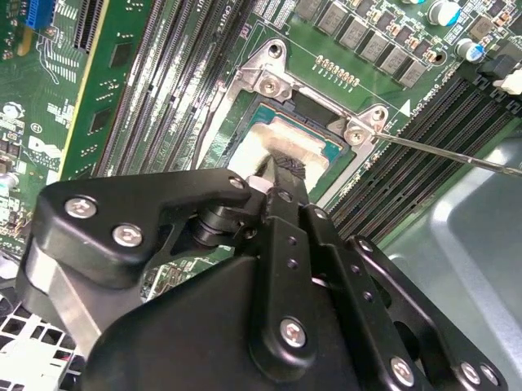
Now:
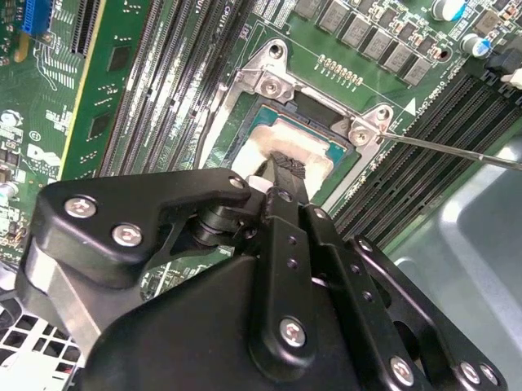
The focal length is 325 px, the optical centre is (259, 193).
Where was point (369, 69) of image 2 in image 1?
[366, 71]
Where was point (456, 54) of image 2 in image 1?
[450, 57]
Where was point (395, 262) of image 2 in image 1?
[390, 260]
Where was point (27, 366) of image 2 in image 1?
[25, 353]
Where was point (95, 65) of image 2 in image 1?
[97, 61]
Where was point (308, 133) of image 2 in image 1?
[305, 132]
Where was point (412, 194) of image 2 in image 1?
[404, 193]
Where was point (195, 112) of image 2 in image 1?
[194, 108]
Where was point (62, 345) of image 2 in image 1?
[59, 333]
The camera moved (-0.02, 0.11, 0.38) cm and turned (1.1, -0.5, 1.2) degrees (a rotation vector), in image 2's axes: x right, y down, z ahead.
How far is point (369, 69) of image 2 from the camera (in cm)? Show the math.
Match in image 1: (366, 71)
Lens distortion: small
Corrected for the turn = (366, 71) rotated by (-1.1, 0.5, -1.2) degrees = (366, 76)
Shift in y = 76 - 69 = 7 px, too small to triangulate
Depth ≈ 13.5 cm
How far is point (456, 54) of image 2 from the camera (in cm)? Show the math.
Match in image 1: (450, 57)
Lens distortion: small
Corrected for the turn = (450, 57) rotated by (-1.1, 0.5, -1.2) degrees = (449, 60)
Shift in x = 449 - 456 = -7 px, too small to triangulate
Depth ≈ 13.2 cm
